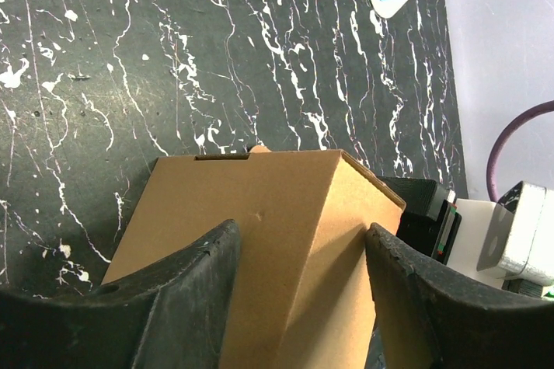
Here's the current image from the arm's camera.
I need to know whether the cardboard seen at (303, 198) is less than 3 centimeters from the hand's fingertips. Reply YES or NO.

YES

